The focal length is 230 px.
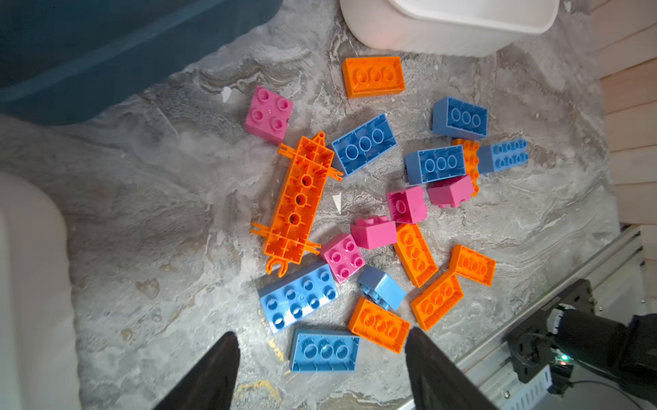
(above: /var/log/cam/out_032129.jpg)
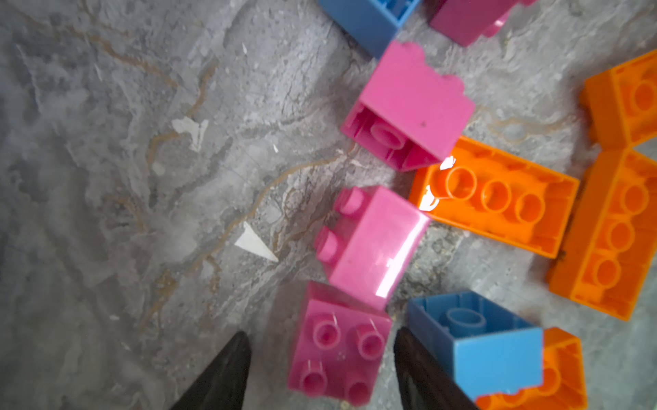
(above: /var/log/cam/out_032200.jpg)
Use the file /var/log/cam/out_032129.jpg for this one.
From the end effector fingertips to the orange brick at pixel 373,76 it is 0.233 m.
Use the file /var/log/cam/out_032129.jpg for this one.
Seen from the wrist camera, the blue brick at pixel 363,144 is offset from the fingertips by 0.043 m right.
